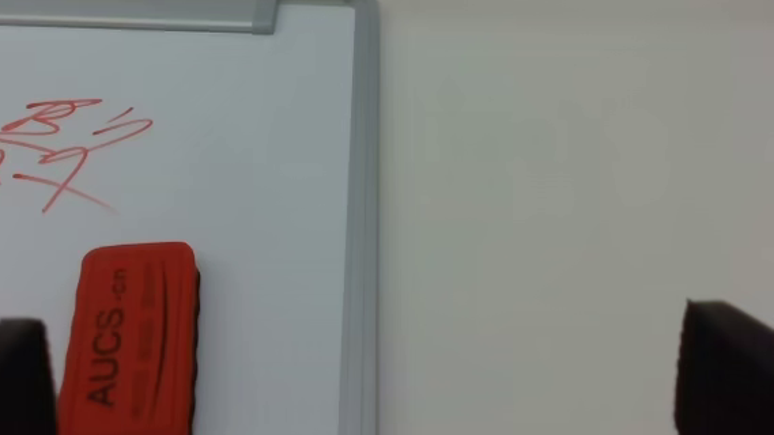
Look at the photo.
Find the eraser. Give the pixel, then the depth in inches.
(127, 350), 15 in

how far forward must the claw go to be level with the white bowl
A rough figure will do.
I don't see any white bowl in this image.

